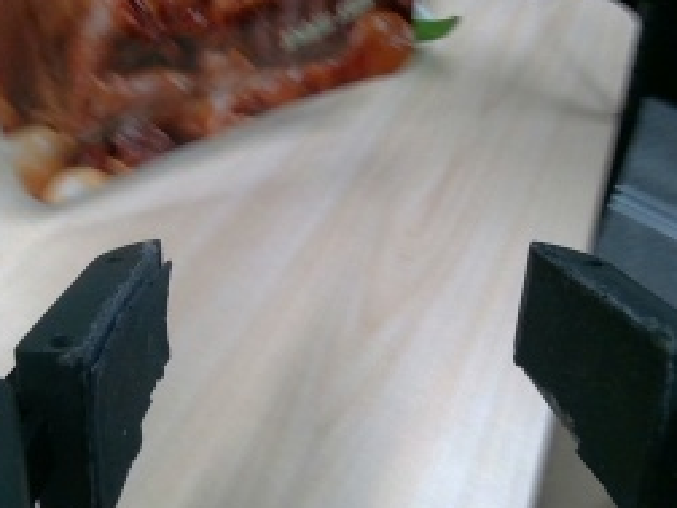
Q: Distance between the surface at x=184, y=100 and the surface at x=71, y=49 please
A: 1.8 inches
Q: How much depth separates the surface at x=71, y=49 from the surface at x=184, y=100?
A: 1.5 inches
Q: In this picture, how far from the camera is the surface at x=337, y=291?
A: 8.5 inches
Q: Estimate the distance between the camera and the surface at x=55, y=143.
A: 7.5 inches
